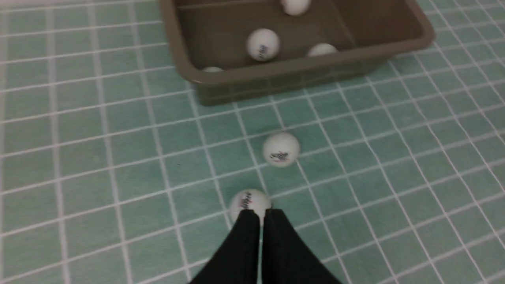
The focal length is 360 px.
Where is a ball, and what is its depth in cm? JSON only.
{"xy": [281, 146], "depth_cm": 34.0}
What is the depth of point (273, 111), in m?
0.374
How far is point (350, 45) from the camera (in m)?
0.438
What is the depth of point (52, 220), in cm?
28.8
